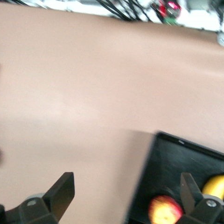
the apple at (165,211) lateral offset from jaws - right by 6.7 centimeters
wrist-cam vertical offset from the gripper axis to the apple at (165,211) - down by 16.6 centimeters
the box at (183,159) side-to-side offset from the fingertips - right by 12.4 centimeters
